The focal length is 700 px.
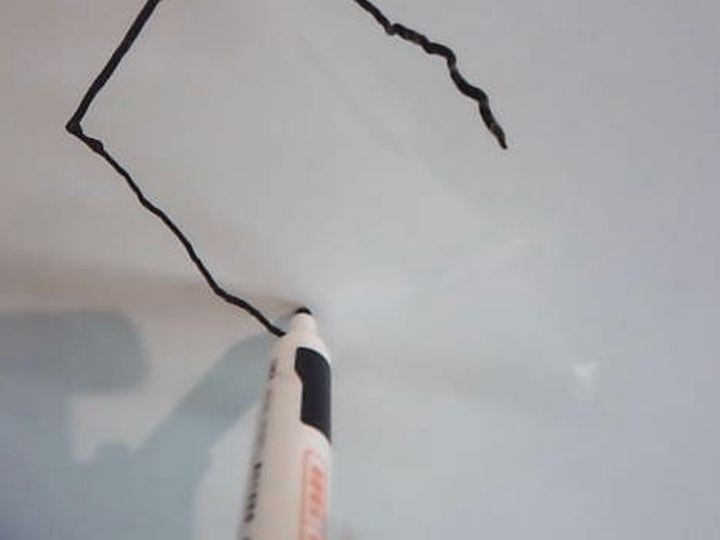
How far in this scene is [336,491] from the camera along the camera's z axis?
0.196 metres

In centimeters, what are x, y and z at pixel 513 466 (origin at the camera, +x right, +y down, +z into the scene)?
(3.7, 4.8, 17.0)

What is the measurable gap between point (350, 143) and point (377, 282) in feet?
0.110

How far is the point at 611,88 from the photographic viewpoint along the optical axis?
0.450 feet

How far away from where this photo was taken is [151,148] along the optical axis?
7.29 inches

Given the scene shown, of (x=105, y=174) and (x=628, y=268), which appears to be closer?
(x=628, y=268)

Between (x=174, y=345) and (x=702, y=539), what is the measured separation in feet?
0.475

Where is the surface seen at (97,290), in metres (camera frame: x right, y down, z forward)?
(-0.079, 0.006, 0.210)

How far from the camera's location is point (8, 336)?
0.234m

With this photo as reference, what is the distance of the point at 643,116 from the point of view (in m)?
0.136

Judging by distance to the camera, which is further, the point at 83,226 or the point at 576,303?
the point at 83,226

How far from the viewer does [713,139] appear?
133 millimetres

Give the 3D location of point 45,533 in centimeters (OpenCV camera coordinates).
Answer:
(-12.1, 10.1, 26.3)

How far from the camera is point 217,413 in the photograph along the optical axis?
20.6 centimetres

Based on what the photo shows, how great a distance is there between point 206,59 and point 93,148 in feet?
0.153

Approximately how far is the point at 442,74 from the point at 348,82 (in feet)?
0.071

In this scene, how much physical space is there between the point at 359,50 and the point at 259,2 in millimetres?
26

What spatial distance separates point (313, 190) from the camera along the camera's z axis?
170 millimetres

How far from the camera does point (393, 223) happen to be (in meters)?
0.164

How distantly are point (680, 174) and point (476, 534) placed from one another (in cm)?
10.2

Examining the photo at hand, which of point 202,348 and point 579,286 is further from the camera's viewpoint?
point 202,348
